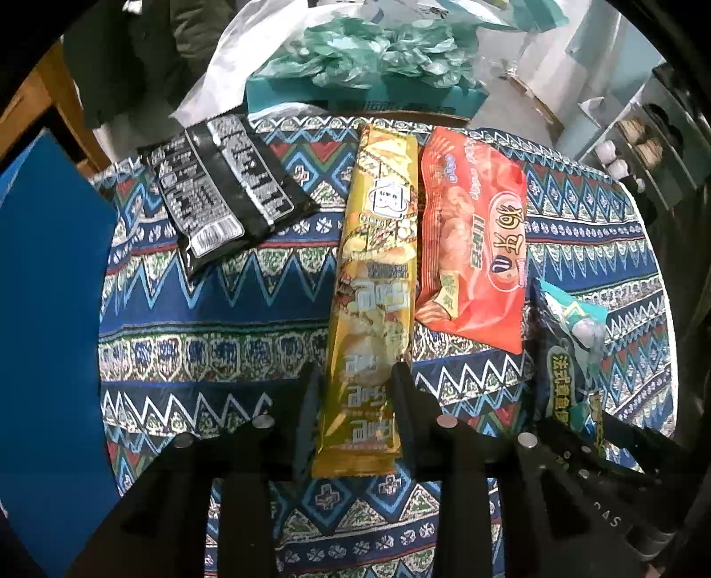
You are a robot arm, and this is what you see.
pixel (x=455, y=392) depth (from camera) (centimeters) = 15.7
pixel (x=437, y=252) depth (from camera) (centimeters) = 15.5
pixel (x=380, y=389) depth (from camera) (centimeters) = 11.9
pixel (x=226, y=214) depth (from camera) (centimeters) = 13.4
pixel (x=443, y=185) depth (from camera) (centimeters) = 15.5
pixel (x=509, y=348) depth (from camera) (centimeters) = 16.1
